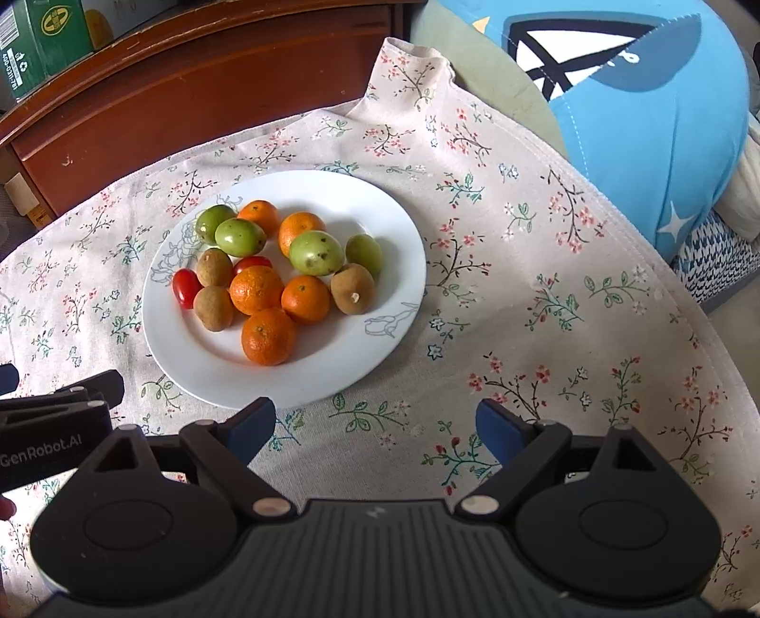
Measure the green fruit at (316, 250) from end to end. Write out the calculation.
Actual span: about 2.6 cm
Endpoints: (316, 230), (316, 275)
Span in the image = 275 - 230 = 45 px
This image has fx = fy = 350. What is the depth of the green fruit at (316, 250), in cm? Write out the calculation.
Depth = focal length * actual span / span in the image = 350 * 2.6 / 45 = 20.2 cm
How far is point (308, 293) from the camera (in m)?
0.204
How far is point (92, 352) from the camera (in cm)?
21.3
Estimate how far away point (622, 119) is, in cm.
12.6
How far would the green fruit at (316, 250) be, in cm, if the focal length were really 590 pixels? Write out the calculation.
Depth = focal length * actual span / span in the image = 590 * 2.6 / 45 = 34.1 cm
